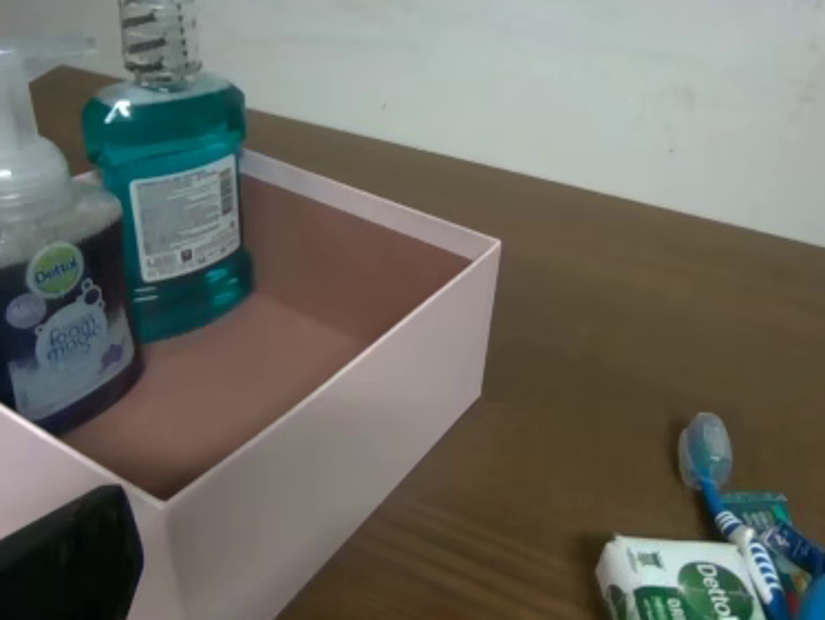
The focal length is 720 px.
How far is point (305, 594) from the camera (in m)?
0.265
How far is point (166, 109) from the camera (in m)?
0.324
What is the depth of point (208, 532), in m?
0.202
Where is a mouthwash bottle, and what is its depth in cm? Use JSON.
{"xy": [162, 122], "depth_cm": 32.5}
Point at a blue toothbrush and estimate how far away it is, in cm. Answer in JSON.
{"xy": [704, 449], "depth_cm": 33.1}
